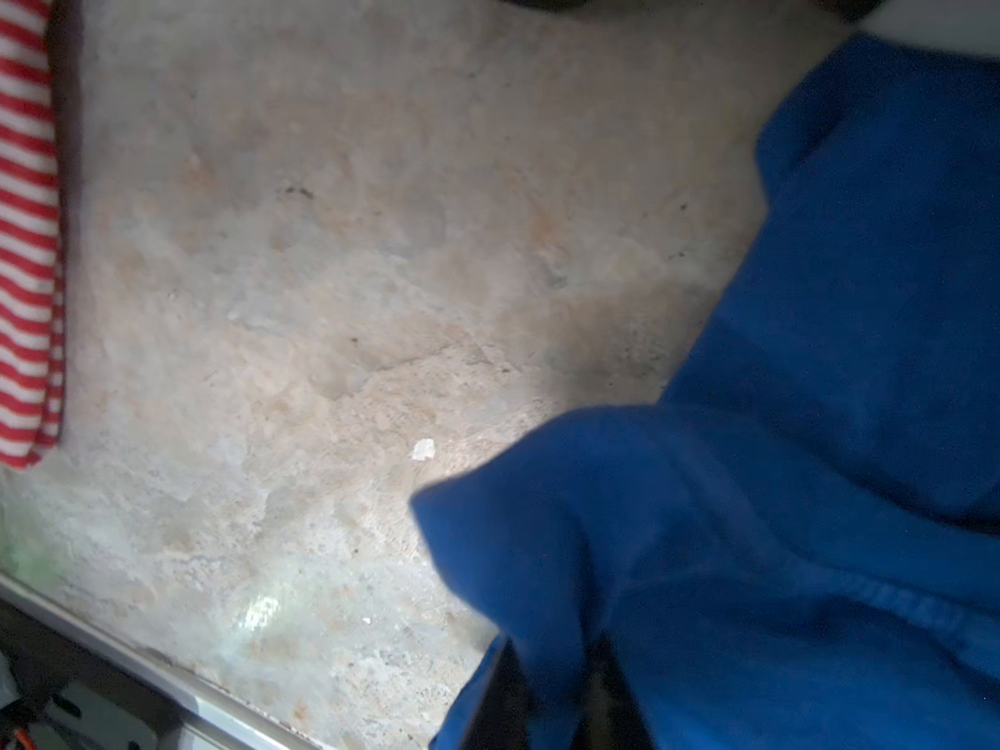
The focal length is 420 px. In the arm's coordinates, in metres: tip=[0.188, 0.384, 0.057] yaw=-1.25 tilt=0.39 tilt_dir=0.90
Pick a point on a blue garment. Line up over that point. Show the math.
Blue garment: at (915, 399)
Spot straight below the gripper: (542, 641)
Offset right in the image ≈ 0.086 m
Offset up in the image ≈ 0.048 m
Image right, in the arm's axes = (cos(yaw), sin(yaw)) = (cos(-1.25), sin(-1.25)) = (0.315, -0.949)
Image up, in the arm's axes = (-sin(yaw), cos(yaw)) = (0.949, 0.315)
Move = offset right × image right + offset up × image up = 0.086 × (0.315, -0.949) + 0.048 × (0.949, 0.315) = (0.073, -0.066) m
New position = tip + move = (0.188, 0.384) + (0.073, -0.066) = (0.261, 0.318) m
Distance to move = √(0.073² + (-0.066)²) = 0.098 m
Lined up already (within 0.02 m)? 0.098 ≥ 0.02, so no
